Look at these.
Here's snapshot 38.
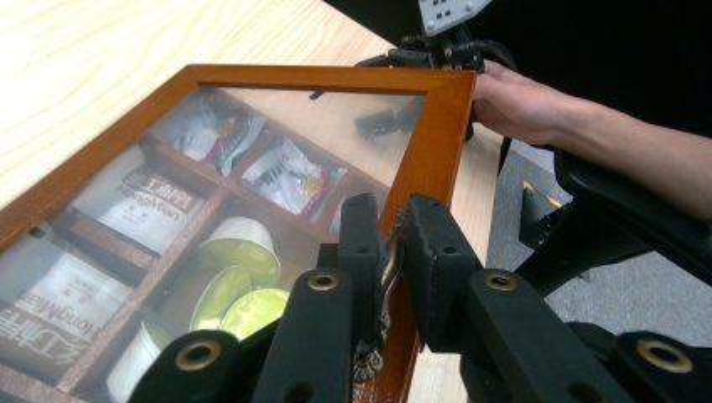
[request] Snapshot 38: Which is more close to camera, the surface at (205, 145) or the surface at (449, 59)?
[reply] the surface at (205, 145)
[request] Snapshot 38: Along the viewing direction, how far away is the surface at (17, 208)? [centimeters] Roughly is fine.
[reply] 18 centimetres
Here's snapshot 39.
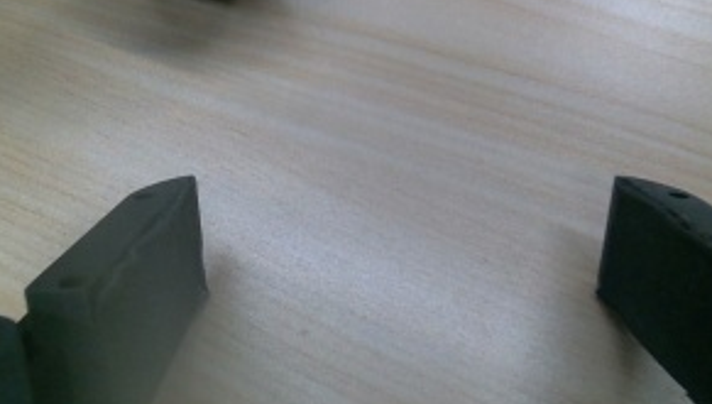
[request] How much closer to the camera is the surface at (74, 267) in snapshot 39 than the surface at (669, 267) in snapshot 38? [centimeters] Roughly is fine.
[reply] 167 centimetres
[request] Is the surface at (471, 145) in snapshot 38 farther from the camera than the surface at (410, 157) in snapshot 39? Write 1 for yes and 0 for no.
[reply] 1
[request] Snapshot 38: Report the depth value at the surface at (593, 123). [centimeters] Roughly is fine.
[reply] 35 centimetres
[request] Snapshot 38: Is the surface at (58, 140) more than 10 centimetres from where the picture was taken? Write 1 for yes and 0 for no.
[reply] 1
